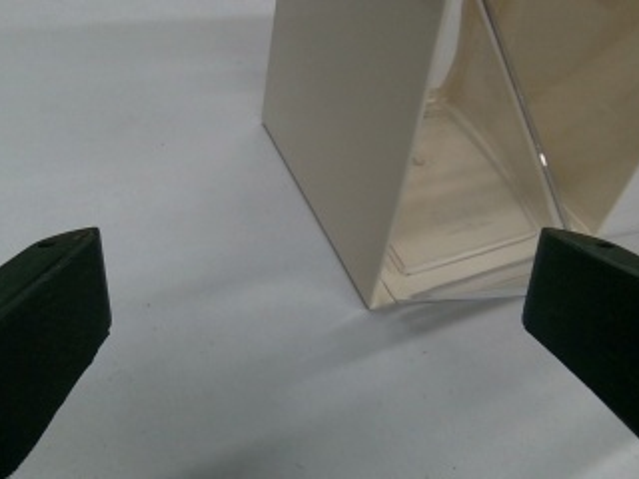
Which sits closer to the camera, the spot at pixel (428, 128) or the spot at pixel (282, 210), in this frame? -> spot at pixel (282, 210)
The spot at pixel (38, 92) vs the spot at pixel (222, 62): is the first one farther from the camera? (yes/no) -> No.
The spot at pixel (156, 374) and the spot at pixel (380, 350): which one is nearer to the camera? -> spot at pixel (156, 374)
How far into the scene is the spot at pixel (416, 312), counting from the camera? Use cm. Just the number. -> 18.4
